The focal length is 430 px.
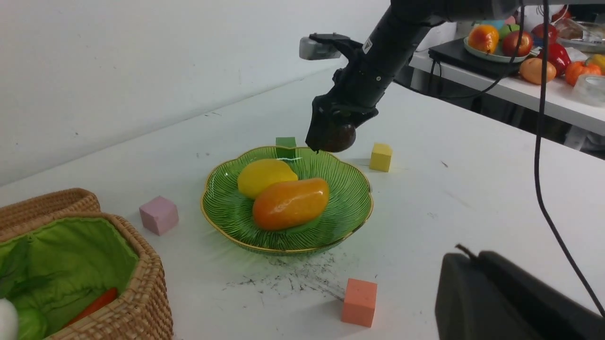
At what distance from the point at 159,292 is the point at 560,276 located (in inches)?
18.53

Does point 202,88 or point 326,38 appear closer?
point 326,38

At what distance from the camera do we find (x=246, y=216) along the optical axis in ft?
1.957

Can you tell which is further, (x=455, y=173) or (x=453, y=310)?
(x=455, y=173)

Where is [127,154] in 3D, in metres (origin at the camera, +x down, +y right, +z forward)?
(-0.034, -0.291, 0.701)

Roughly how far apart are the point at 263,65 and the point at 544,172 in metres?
0.555

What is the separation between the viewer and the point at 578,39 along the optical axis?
1.152 meters

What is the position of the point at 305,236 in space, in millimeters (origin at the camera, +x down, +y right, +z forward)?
(82, 0, 568)

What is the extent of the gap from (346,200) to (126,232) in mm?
312

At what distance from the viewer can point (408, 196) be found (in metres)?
0.650

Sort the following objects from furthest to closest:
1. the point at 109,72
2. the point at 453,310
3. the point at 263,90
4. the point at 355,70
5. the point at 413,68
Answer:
the point at 413,68
the point at 263,90
the point at 109,72
the point at 355,70
the point at 453,310

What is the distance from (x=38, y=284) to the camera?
16.77 inches

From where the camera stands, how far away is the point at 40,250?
41.5cm

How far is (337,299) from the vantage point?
495mm

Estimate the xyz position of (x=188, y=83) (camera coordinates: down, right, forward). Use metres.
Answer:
(-0.167, -0.213, 0.778)

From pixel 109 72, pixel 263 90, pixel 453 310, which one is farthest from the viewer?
pixel 263 90

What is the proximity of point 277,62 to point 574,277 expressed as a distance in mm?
647

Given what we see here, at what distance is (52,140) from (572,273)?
2.492ft

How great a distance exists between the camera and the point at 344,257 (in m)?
0.545

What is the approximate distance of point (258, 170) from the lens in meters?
0.597

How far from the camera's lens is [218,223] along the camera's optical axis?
57.3cm

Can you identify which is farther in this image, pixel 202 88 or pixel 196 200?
pixel 202 88

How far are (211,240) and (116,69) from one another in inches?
12.99
